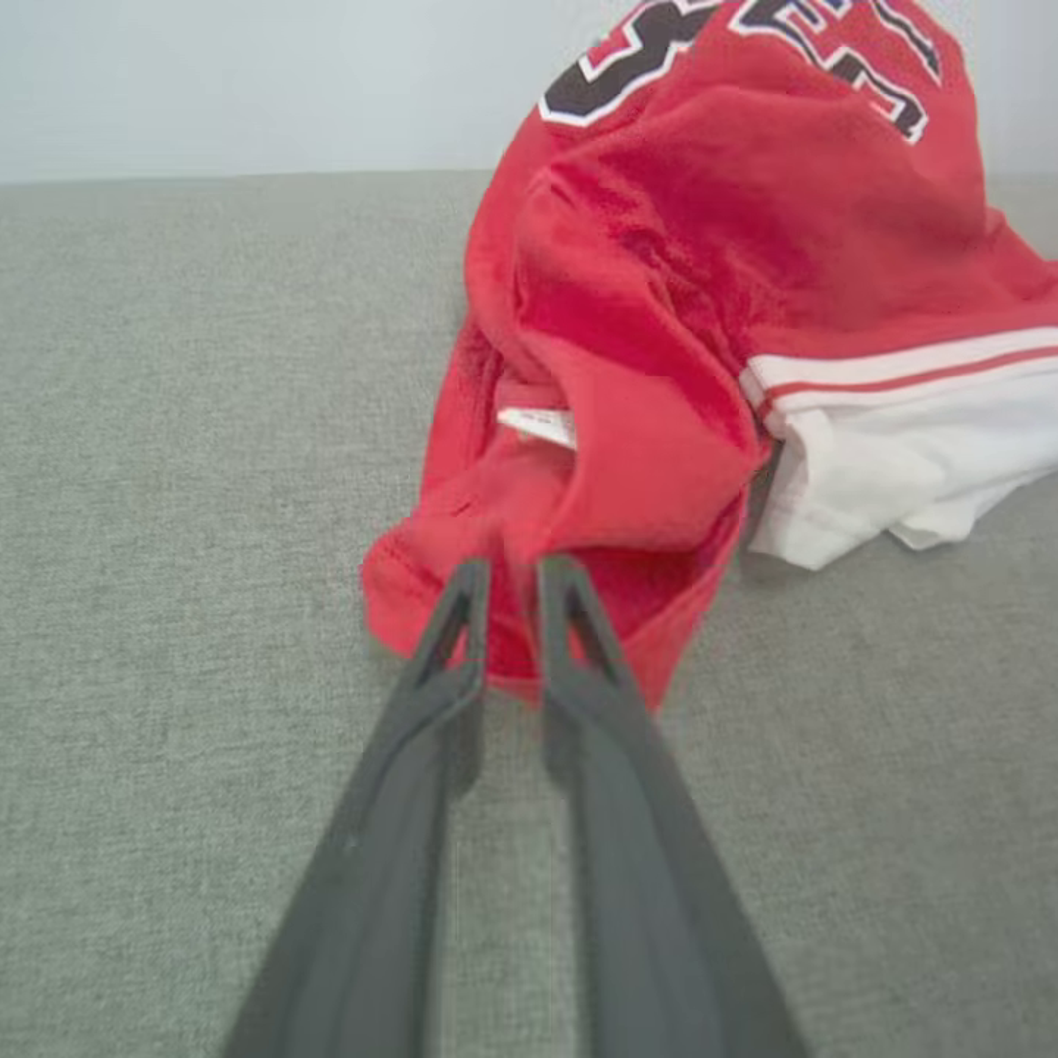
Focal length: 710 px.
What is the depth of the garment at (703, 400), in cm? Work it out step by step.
Physical size ≈ 15.6 cm
Edge pixels: (529, 114), (807, 569)
Size in pixels = √((807 - 529)² + (569 - 114)²) = 533 px
Distance from the camera = focal length · physical size / size in pixels = 710 · 15.6 / 533 = 20.8 cm
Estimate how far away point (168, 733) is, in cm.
16.2
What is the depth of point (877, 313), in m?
0.20
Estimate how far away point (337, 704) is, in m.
0.17
